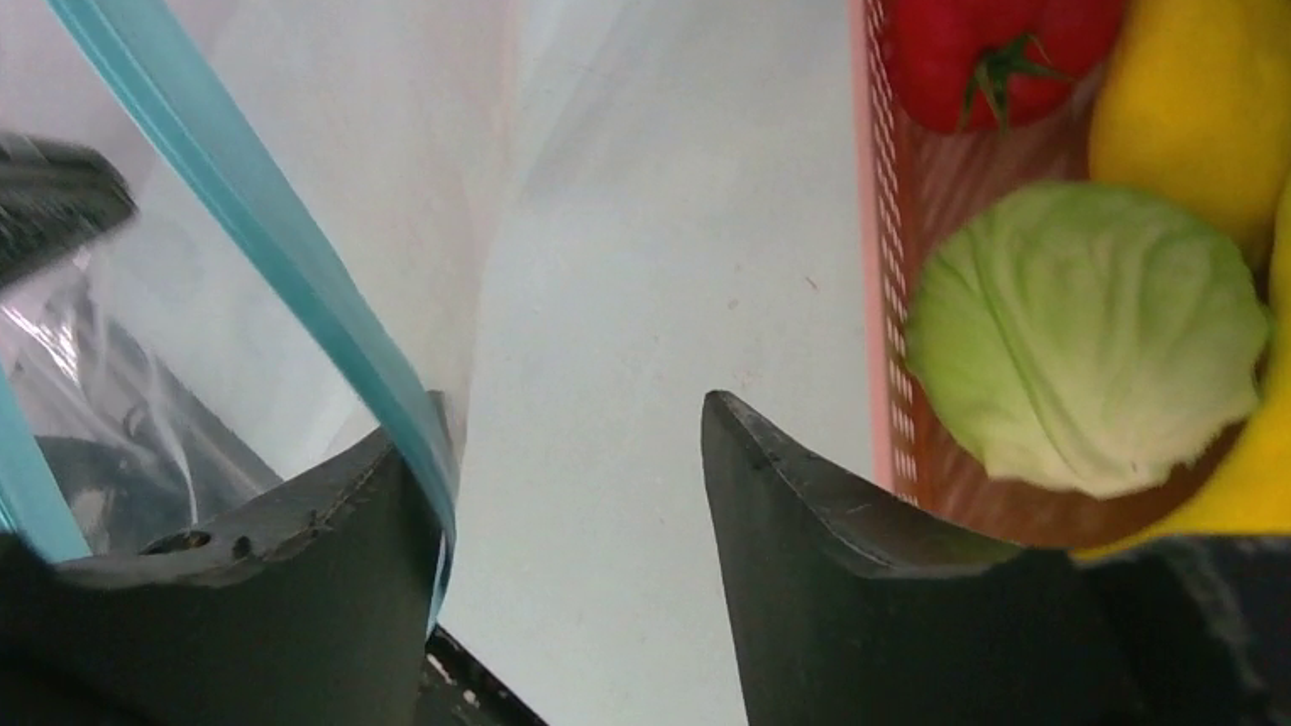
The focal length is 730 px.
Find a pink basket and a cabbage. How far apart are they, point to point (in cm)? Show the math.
Pink basket: at (934, 176), depth ≈ 31.6 cm
Cabbage: at (1088, 320), depth ≈ 20.3 cm
Gap in the image plane ≈ 6.4 cm
Depth gap = 31.6 - 20.3 = 11.3 cm
Distance = √(gap in the image plane² + depth gap²) = √(6.4² + 11.3²) = 13.0 cm
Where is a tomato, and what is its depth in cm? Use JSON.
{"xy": [1004, 22], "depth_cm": 25.7}
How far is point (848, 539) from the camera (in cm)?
7.6
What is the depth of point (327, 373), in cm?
46.8
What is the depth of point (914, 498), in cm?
26.7
